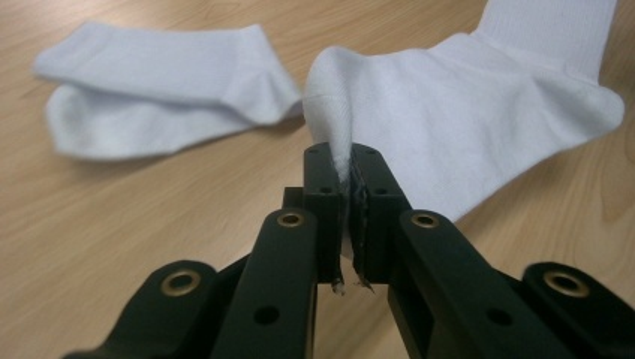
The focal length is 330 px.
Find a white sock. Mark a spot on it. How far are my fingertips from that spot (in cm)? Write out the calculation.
Where the fingertips would meet: at (347, 198), depth ~ 11.2 cm
White sock: at (163, 90), depth ~ 18.8 cm
Forward = object depth - fingertip depth = 18.8 - 11.2 = 7.6 cm
Right of the fingertips ~ -9.9 cm
Down from the fingertips ~ -5.8 cm
Straight-line distance = sqrt(forward**2 + right**2 + down**2) = sqrt(7.6**2 + (-9.9)**2 + (-5.8)**2) = 13.8 cm
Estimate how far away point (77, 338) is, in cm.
13.4
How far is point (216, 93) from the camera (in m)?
0.19
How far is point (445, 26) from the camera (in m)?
0.27
